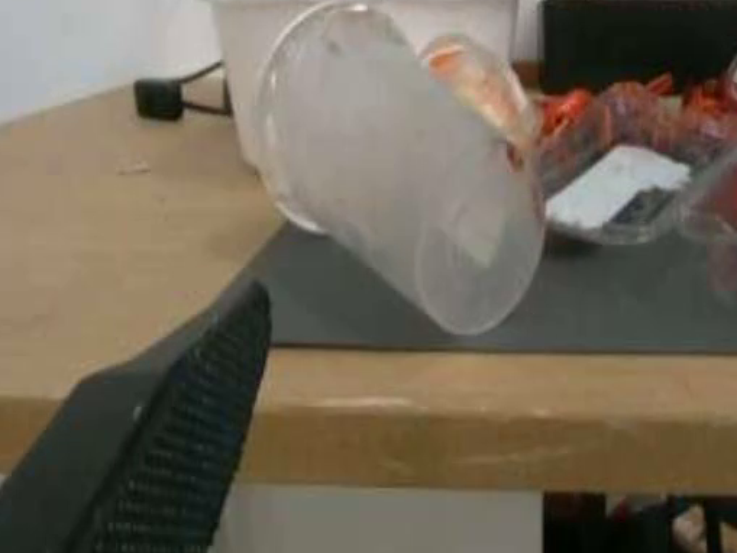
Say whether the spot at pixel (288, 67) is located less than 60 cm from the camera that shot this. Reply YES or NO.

YES

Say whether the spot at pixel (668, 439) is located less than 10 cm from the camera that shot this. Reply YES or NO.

NO

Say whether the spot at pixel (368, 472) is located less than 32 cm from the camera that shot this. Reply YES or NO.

YES

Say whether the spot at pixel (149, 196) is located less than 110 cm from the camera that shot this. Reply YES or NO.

YES

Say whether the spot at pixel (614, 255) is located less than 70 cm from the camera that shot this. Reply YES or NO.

YES

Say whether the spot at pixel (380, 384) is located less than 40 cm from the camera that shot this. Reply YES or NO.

YES

